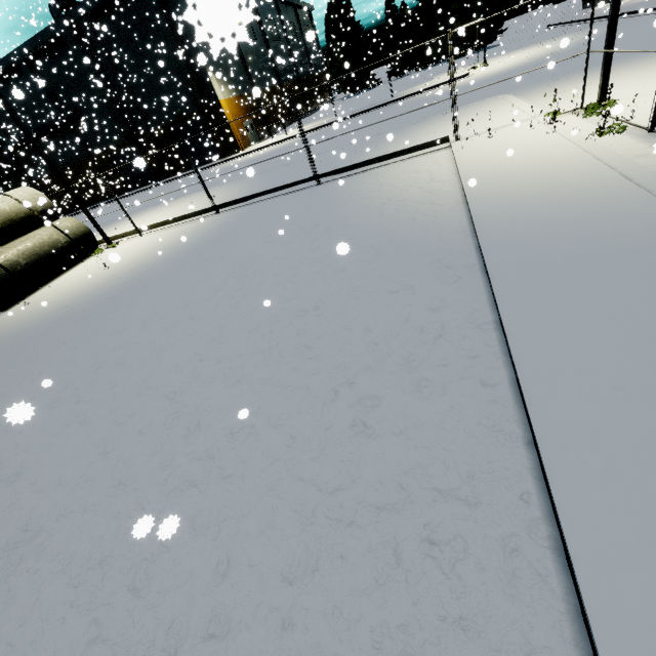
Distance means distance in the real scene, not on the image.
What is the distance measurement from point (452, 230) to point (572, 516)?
541 centimetres

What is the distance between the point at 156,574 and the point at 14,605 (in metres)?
1.59

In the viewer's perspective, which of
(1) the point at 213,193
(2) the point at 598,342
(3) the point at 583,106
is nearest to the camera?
(2) the point at 598,342

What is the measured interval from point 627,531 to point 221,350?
531 cm

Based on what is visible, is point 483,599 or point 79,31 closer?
point 483,599

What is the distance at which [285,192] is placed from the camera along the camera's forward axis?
1409 cm

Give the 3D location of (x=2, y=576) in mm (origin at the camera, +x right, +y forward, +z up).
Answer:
(-3509, 3537, -2680)

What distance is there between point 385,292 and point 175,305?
5.29 meters

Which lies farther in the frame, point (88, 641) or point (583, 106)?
point (583, 106)

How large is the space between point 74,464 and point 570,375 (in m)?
6.22

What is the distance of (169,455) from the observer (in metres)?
4.16

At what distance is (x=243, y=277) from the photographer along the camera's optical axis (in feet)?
26.4

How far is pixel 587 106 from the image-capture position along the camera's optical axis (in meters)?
9.32

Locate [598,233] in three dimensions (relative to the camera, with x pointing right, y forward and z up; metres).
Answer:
(3.89, 4.72, 1.36)

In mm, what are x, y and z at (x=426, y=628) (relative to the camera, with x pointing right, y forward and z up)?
(658, 2182, -2001)

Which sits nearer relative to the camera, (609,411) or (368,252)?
(609,411)

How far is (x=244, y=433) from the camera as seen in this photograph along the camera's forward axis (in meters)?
4.05

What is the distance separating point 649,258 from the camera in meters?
3.99

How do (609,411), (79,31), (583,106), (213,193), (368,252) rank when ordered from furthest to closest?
(79,31)
(213,193)
(583,106)
(368,252)
(609,411)

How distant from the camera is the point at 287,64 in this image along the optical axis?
52.6 metres

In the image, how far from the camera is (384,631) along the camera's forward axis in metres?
2.24

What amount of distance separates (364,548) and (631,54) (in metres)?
22.1

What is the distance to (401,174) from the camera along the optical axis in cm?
1067
